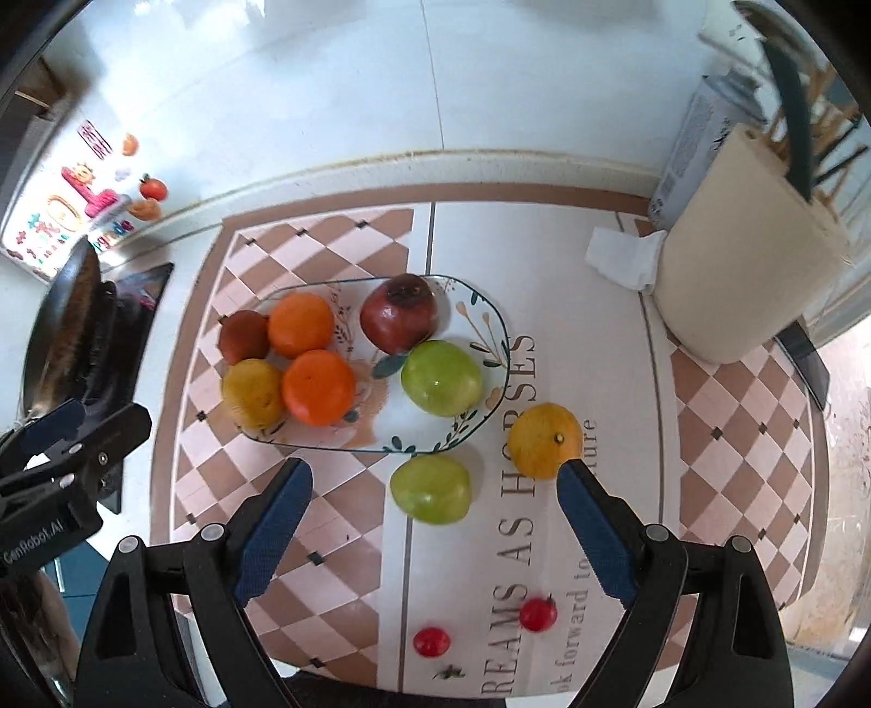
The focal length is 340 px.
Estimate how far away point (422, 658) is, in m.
0.213
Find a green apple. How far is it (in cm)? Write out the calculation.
Location: (440, 377)
Endpoints: (412, 350), (470, 407)
Size in pixels = √((470 − 412)² + (407 − 350)²) = 81 px
Actual size ≈ 5.9 cm
Depth = focal length × actual size / size in pixels = 340 × 5.9 / 81 = 24.8 cm
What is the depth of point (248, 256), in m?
0.380
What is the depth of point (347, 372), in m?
0.262
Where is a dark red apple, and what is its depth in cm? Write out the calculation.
Location: (397, 316)
Endpoints: (367, 337), (431, 292)
Size in pixels = √((431 − 367)² + (337 − 292)²) = 78 px
Actual size ≈ 6.1 cm
Depth = focal length × actual size / size in pixels = 340 × 6.1 / 78 = 26.6 cm
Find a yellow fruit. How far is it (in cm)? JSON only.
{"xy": [545, 436], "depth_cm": 21.6}
